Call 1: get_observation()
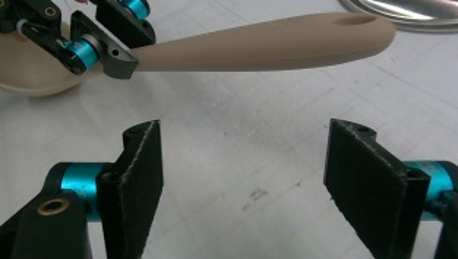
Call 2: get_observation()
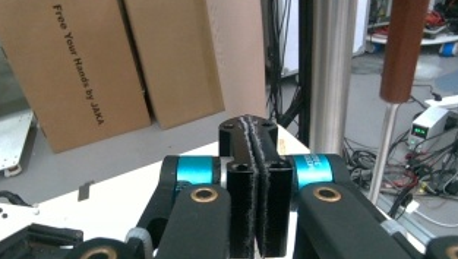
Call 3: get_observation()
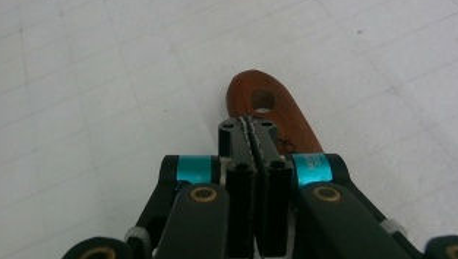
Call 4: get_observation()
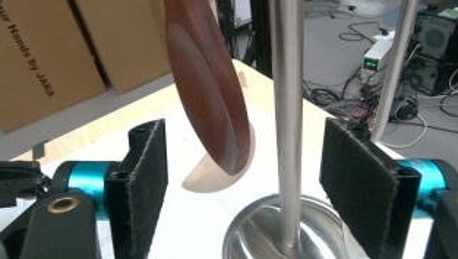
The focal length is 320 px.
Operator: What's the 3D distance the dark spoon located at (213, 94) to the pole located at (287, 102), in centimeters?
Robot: 7.7 cm.
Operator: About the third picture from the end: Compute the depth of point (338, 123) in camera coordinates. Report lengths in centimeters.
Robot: 17.3 cm.
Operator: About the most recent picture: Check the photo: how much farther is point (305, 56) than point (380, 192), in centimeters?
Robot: 186.8 cm.
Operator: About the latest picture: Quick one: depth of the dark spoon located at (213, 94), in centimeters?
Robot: 15.0 cm.
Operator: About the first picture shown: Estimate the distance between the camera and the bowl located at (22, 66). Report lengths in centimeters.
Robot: 27.7 cm.
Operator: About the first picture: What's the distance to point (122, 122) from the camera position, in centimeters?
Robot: 22.7 cm.
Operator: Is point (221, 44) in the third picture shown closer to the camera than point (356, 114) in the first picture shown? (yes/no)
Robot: Yes.
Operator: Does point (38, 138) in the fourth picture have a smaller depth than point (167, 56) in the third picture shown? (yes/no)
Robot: No.
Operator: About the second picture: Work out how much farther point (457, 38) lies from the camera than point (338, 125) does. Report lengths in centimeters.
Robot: 221.2 cm.
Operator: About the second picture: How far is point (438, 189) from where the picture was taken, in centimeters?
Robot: 132.8 cm.
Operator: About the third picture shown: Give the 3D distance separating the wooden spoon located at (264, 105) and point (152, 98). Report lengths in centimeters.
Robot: 5.2 cm.
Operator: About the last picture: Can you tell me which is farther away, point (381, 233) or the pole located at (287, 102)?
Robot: The pole located at (287, 102).
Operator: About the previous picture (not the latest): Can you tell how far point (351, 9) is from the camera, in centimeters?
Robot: 14.5 cm.
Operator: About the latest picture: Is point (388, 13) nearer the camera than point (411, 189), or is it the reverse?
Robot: Point (411, 189).
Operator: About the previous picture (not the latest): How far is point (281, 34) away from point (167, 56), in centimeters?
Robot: 5.3 cm.
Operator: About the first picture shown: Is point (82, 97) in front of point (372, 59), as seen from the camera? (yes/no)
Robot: No.
